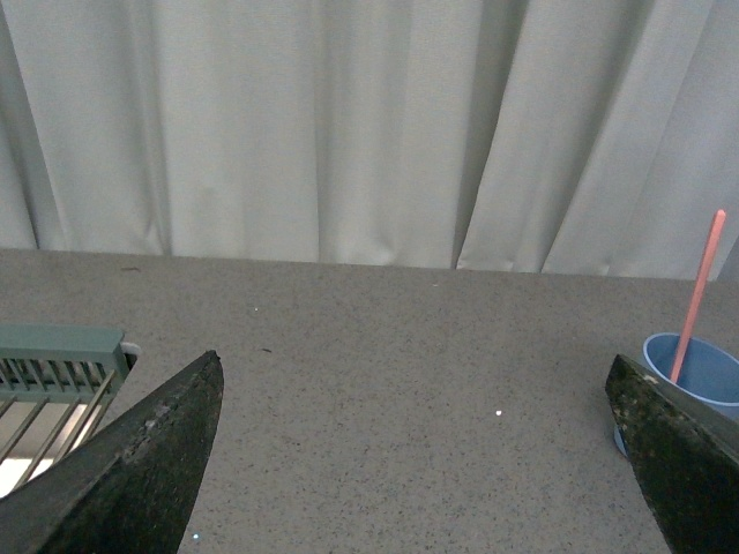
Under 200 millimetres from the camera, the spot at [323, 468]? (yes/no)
no
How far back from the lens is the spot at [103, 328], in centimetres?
48.3 centimetres, roughly.
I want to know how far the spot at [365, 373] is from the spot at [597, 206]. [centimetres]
It comes to 38.2 centimetres.
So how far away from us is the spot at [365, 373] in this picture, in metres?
That's 0.484 metres.
